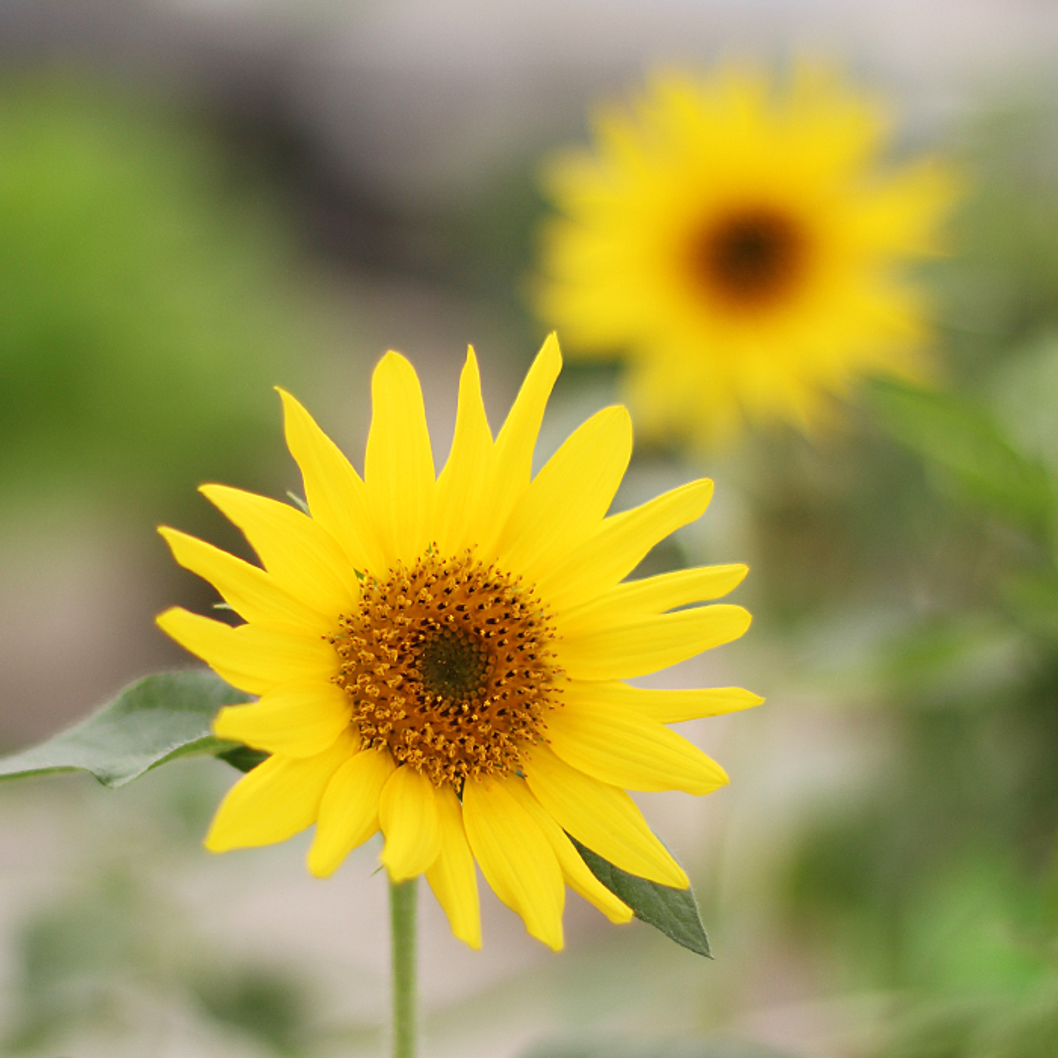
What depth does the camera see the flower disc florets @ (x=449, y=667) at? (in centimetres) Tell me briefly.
Looking through the camera, the flower disc florets @ (x=449, y=667) is about 28.6 cm away.
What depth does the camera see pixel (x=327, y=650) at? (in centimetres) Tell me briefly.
Looking through the camera, pixel (x=327, y=650) is about 26.1 cm away.
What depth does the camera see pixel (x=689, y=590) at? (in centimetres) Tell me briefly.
Looking through the camera, pixel (x=689, y=590) is about 25.8 cm away.
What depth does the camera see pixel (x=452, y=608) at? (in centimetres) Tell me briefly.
Looking through the camera, pixel (x=452, y=608) is about 27.9 cm away.
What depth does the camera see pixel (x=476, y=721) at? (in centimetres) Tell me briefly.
Looking through the camera, pixel (x=476, y=721) is about 27.2 cm away.
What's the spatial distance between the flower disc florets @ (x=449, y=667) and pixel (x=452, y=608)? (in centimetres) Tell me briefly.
The estimated distance from pixel (x=452, y=608) to the flower disc florets @ (x=449, y=667) is 1.3 cm.
